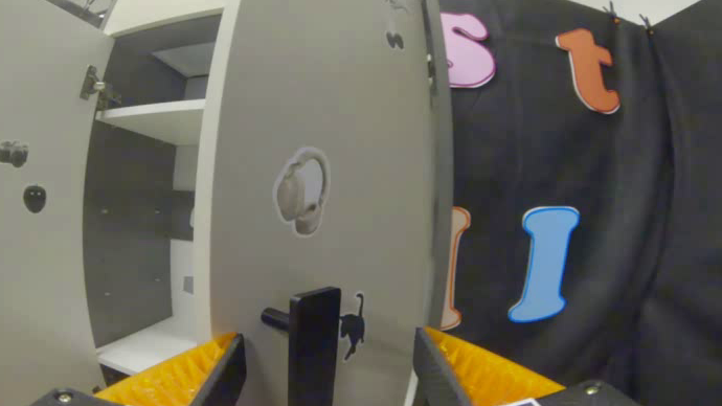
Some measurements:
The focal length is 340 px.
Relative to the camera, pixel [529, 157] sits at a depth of 67.8 centimeters.
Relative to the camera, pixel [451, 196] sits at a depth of 34.3 centimeters.
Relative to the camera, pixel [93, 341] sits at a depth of 36.1 centimeters.
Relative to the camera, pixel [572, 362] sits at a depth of 68.1 centimeters.
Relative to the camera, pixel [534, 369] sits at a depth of 69.6 centimeters.
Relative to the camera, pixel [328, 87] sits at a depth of 20.3 centimeters.
